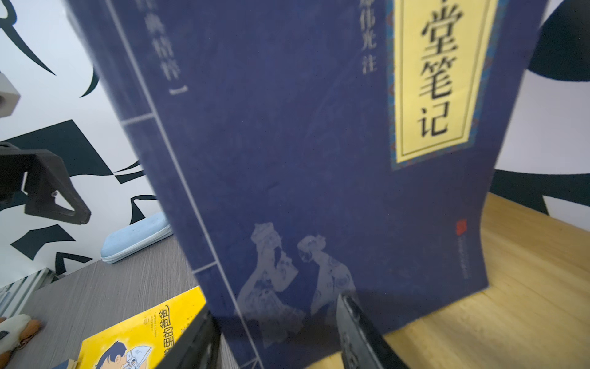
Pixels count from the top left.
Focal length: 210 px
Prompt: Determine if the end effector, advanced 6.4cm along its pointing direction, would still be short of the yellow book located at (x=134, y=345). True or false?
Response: True

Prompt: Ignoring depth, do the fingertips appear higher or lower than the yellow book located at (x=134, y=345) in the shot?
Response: Higher

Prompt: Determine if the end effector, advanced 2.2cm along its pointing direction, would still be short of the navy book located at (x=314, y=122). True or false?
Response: False

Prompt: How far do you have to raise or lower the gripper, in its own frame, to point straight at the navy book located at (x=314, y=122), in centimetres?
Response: 7.4cm up

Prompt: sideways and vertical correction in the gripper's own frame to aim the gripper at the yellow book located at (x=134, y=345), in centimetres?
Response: 22.8cm left; 26.4cm down

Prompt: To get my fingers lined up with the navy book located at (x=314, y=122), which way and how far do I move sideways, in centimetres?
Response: 1.2cm right

